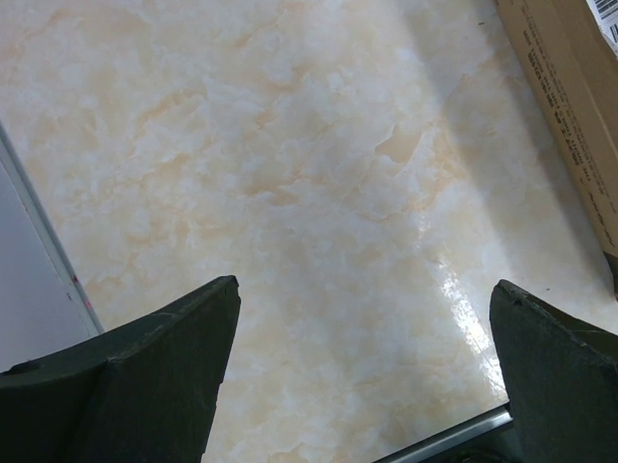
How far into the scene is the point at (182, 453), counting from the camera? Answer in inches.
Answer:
4.3
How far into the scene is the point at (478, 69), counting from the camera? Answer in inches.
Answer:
14.0
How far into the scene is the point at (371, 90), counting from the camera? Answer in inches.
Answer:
14.8
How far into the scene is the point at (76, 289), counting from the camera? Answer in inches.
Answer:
18.8
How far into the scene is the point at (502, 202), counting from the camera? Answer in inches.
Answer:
13.9
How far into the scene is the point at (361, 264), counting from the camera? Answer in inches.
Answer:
15.0
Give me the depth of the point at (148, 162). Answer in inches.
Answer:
16.5
